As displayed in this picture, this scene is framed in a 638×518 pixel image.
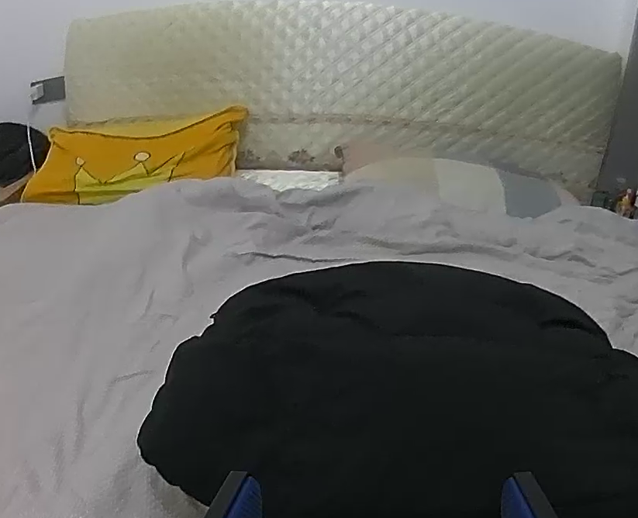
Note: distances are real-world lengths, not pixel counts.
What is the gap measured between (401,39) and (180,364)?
120.7cm

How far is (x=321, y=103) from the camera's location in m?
1.399

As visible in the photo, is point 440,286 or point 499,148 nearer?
point 440,286

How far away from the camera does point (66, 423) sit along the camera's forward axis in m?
0.517

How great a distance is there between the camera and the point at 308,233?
957 mm

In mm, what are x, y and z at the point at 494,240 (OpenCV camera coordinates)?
(366, -47, 968)

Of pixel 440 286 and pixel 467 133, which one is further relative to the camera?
pixel 467 133

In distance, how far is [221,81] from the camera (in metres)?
1.369

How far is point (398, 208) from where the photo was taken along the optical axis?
1.001m

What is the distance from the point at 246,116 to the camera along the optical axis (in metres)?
1.409

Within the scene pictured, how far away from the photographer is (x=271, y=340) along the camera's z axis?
45.4 cm

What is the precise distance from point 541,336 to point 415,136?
3.419 ft

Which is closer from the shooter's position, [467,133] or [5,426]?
[5,426]

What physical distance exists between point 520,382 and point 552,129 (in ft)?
4.088

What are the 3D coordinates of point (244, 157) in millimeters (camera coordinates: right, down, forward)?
(-233, -321, 1463)

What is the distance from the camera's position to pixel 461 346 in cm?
43.6

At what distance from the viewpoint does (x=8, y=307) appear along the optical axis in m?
0.735

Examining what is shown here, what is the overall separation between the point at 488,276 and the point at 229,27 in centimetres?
113.6

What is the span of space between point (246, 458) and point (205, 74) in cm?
126.6

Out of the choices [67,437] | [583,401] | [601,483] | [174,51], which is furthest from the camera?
[174,51]

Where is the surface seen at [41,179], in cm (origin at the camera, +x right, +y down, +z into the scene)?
(-79.2, -26.3, 120.1)

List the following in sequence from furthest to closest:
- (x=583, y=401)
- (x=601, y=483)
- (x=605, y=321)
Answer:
(x=605, y=321), (x=583, y=401), (x=601, y=483)

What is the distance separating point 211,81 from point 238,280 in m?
0.825
